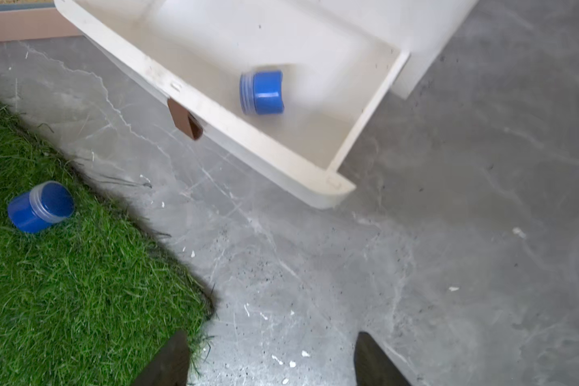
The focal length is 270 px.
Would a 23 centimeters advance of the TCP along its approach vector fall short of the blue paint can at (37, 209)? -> No
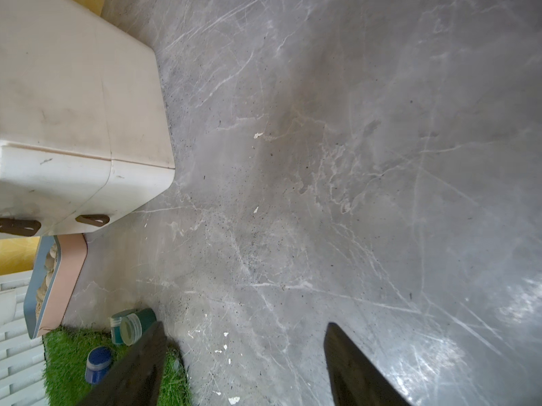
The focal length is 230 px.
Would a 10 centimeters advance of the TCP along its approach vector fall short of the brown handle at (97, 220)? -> Yes
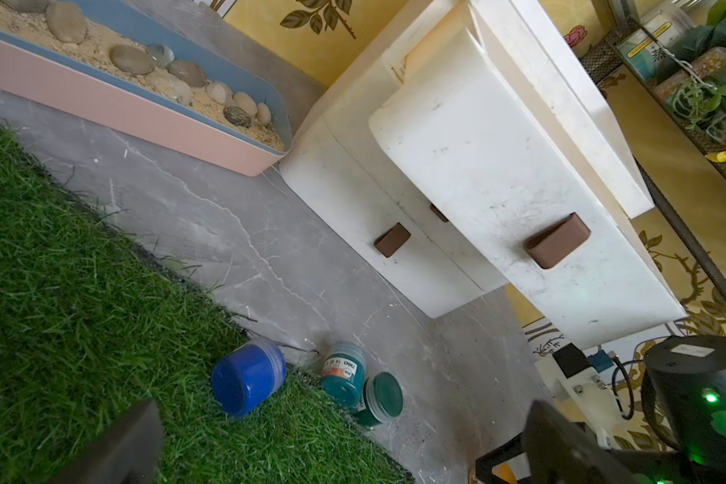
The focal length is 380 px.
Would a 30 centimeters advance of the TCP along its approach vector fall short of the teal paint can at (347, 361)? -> No
